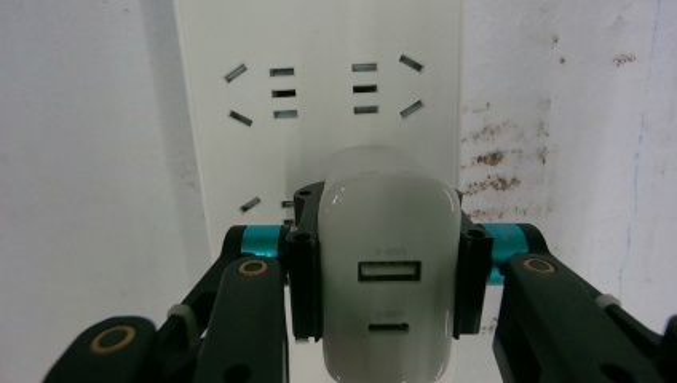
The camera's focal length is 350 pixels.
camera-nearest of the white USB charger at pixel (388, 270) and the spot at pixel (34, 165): white USB charger at pixel (388, 270)
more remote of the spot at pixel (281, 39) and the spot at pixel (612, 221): spot at pixel (612, 221)
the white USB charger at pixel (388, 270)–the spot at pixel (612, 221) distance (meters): 0.126
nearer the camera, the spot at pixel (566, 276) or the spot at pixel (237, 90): spot at pixel (566, 276)
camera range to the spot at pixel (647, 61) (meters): 0.132
